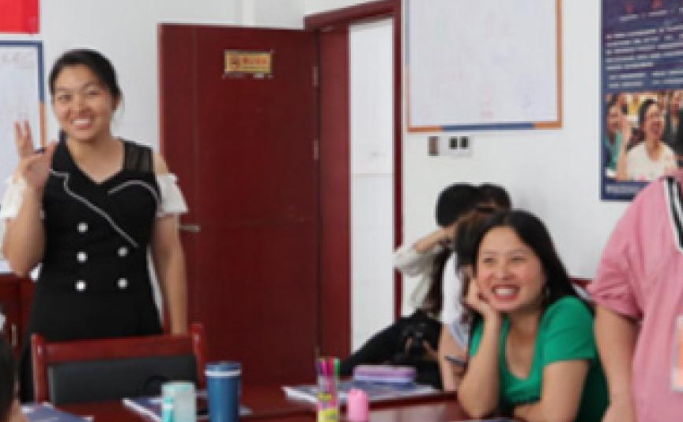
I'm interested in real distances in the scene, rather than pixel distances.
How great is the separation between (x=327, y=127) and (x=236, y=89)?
527mm

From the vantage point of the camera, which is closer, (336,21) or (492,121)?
(492,121)

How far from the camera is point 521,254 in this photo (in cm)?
258

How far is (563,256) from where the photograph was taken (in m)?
4.20

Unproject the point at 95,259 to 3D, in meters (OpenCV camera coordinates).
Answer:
(-0.67, 0.13, 3.24)

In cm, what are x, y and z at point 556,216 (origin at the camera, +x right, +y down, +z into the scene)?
(74, 2, 421)

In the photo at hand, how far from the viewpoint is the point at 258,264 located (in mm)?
5769

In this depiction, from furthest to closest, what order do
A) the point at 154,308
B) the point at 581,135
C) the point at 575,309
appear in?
the point at 581,135 → the point at 154,308 → the point at 575,309

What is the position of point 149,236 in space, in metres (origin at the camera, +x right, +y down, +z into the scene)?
(-0.54, 0.07, 3.36)

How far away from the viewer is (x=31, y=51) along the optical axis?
5636 millimetres

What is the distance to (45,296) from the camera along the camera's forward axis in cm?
327

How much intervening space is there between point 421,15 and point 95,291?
7.16 ft

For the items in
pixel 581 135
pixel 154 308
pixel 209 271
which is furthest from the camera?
pixel 209 271

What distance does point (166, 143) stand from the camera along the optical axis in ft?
18.0

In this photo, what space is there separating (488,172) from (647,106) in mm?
854

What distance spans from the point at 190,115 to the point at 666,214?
11.6 ft

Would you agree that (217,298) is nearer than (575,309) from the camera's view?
No

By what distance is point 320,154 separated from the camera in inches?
233

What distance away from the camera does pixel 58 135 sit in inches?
218

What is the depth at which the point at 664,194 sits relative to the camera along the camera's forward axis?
7.65ft

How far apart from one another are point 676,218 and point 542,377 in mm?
463

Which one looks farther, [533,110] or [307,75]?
[307,75]

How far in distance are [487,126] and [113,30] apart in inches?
84.2
